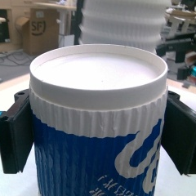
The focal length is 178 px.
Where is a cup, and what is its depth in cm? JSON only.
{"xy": [97, 122], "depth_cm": 6.5}
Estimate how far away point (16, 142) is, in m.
0.078
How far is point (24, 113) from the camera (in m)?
0.083
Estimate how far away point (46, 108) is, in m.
0.072
